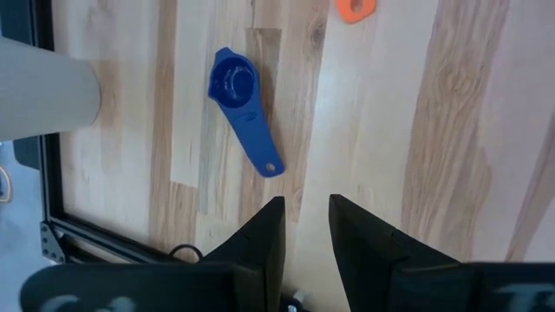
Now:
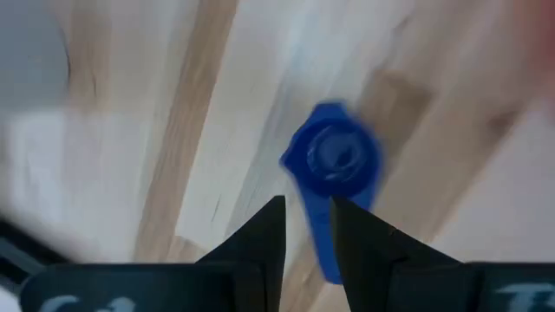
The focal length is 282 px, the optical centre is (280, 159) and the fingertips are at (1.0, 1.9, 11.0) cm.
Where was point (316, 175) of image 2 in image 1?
[230, 97]
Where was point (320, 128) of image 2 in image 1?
[228, 67]
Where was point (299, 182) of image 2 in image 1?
[220, 104]
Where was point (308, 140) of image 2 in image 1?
[221, 76]
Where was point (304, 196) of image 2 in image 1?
[225, 112]
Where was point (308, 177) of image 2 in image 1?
[225, 100]
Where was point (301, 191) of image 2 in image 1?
[222, 110]
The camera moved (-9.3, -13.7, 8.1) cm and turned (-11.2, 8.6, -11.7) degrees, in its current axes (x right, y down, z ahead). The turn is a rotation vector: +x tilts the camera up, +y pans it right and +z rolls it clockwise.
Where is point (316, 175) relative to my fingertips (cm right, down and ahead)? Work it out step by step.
In image 1: (230, 97)
Lens distortion: small
Corrected for the turn = (230, 97) rotated by (11.2, -8.6, 11.7) degrees = (201, 18)
Shift in y = 18 - 175 = -157 px
Pixels from centre = 18 - 159 = -141 px
Depth = (focal length * move down - pixels from centre * move ahead) / shift = (282 * (-13.7) - (-141) * 8.1) / (-157) = (-3863.4 - (-1142.1)) / (-157) = -2721.3 / (-157) = 17.3 cm
Right of the camera = (x - centre x) * depth / focal length = (316 - 280) * 17.3 / 282 = 2.2 cm
Down from the camera = (y - centre y) * depth / focal length = (175 - 159) * 17.3 / 282 = 1.0 cm
Offset = (right, down, depth) - fingertips = (2.2, 1.0, 17.3) - (1.0, 1.9, 11.0) = (1.2, -0.9, 6.3) cm
Would closing now pinch that exact spot? no
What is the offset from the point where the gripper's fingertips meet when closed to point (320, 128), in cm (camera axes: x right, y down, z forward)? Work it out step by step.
In image 1: (228, 67)
Lens distortion: small
Corrected for the turn = (228, 67) rotated by (11.2, -8.6, 11.7) degrees = (204, -19)
Shift in y = -19 - 128 = -147 px
Pixels from centre = -19 - 159 = -178 px
Depth = (focal length * move down - pixels from centre * move ahead) / shift = (282 * (-13.7) - (-178) * 8.1) / (-147) = (-3863.4 - (-1441.8)) / (-147) = -2421.6 / (-147) = 16.5 cm
Right of the camera = (x - centre x) * depth / focal length = (320 - 280) * 16.5 / 282 = 2.3 cm
Down from the camera = (y - centre y) * depth / focal length = (128 - 159) * 16.5 / 282 = -1.8 cm
Offset = (right, down, depth) - fingertips = (2.3, -1.8, 16.5) - (1.0, 1.9, 11.0) = (1.3, -3.7, 5.5) cm
Would closing now pinch that exact spot? no
